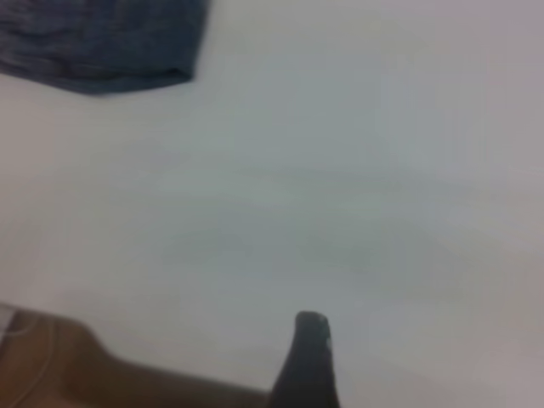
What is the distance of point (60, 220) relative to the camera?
0.54m

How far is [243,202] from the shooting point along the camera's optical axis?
1.725 feet

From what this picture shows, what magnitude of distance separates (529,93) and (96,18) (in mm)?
509

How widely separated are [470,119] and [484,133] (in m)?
0.02

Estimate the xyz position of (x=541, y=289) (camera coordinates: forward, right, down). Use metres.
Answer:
(0.451, 0.236, 0.070)

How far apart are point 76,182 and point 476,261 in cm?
41.0

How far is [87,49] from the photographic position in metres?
0.62

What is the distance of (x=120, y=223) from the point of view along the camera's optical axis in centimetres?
53.0

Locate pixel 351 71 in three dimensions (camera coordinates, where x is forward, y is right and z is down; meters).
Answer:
(0.584, 0.095, -0.154)

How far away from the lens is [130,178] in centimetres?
55.2

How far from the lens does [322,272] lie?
1.587 ft

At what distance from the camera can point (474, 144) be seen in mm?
524

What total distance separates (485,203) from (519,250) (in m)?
0.05

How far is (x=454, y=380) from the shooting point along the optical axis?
43.1 centimetres

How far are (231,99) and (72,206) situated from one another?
0.681ft

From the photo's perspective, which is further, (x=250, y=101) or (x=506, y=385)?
(x=250, y=101)

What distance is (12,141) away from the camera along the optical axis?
58.8 cm

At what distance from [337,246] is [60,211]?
0.29 meters

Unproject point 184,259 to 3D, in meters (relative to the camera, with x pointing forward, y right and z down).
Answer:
(0.505, -0.080, 0.050)
